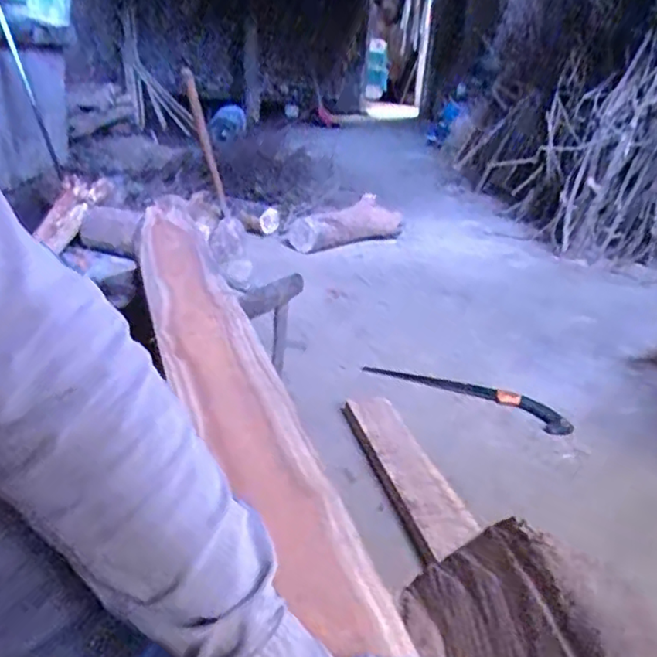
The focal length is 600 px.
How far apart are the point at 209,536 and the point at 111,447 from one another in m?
0.07

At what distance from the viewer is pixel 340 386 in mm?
1527

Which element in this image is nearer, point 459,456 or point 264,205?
point 459,456

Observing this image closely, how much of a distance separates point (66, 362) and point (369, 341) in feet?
4.95

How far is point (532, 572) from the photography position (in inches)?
21.51

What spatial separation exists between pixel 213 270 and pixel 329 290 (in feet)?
3.25

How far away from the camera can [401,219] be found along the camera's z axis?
2.64 metres

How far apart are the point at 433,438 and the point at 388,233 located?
1.33 meters

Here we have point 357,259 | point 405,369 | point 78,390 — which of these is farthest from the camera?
point 357,259

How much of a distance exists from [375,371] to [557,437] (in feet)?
1.55

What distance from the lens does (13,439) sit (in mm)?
317

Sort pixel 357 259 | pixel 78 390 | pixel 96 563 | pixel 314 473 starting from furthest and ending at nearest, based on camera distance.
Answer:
1. pixel 357 259
2. pixel 314 473
3. pixel 96 563
4. pixel 78 390

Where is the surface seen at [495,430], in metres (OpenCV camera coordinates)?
(0.398, 0.244, 1.438)

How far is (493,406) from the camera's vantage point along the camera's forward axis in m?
1.48

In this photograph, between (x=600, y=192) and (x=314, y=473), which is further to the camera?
(x=600, y=192)

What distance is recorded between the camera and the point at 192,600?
33.4 centimetres

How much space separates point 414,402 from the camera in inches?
59.90

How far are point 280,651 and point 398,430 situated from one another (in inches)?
39.83

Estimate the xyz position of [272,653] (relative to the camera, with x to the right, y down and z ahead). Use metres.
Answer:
(-0.031, 0.180, 0.333)

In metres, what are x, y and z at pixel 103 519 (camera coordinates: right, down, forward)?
(-0.125, 0.106, 0.334)

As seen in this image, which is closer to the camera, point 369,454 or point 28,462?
point 28,462

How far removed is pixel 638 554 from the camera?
3.822 feet

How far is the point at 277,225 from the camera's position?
256.7 cm
